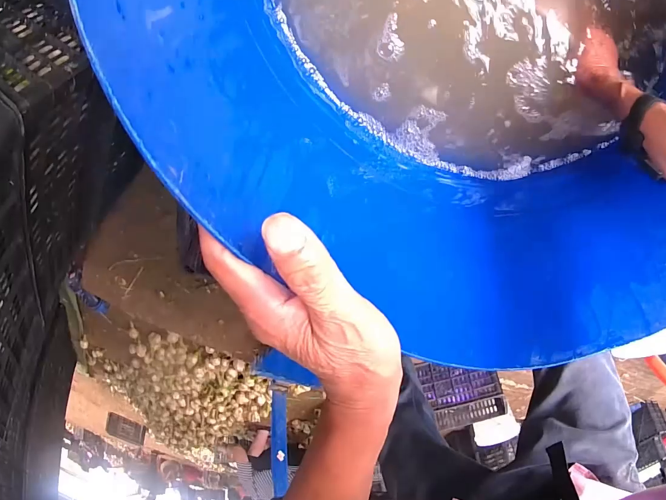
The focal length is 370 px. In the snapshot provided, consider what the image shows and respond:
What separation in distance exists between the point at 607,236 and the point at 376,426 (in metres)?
0.347

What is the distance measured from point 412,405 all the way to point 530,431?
263 mm

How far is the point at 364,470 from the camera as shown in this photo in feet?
0.709

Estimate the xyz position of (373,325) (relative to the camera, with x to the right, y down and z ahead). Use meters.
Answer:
(0.019, 0.038, 0.183)

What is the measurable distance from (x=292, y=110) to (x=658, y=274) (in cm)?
41.3

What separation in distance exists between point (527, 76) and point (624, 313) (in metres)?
0.286

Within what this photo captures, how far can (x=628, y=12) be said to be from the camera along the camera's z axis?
0.278 metres

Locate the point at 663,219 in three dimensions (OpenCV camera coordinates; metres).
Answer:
(0.390, -0.030, 0.316)

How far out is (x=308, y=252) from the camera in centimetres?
16.6

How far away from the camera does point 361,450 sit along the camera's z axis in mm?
208

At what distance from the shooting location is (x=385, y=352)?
0.189m

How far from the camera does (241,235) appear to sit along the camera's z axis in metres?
0.189

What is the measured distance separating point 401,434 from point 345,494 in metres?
0.392

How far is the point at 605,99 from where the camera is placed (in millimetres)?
310

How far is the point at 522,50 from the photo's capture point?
323mm

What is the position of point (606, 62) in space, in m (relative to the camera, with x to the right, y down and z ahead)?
(0.309, -0.223, 0.308)

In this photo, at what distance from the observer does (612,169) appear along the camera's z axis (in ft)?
1.270
